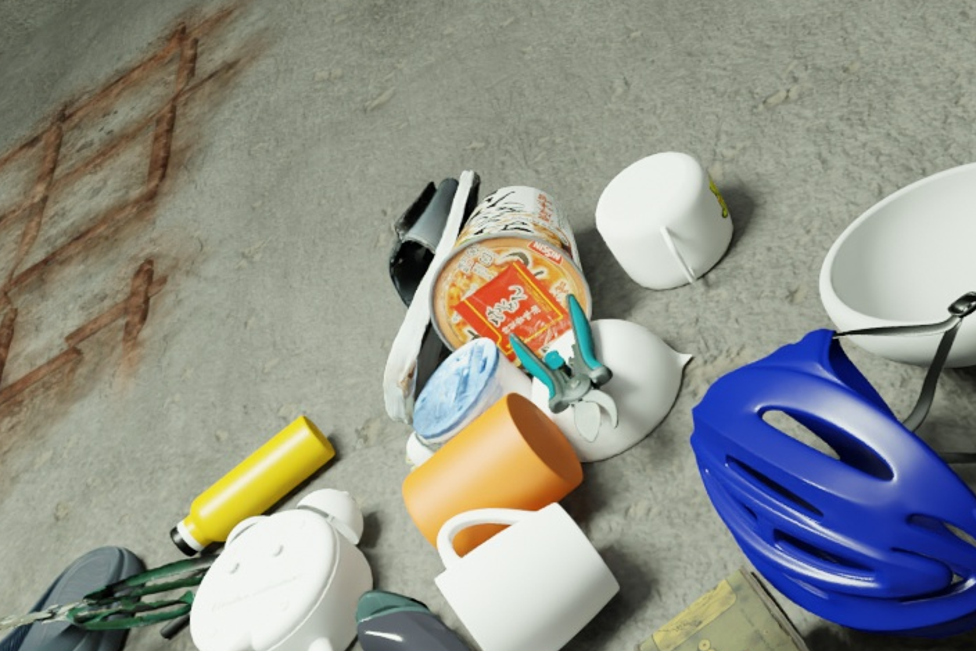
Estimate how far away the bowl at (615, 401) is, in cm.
91.2
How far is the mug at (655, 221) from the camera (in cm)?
97.6
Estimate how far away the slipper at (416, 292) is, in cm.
106.1
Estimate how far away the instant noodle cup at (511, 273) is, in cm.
100.9
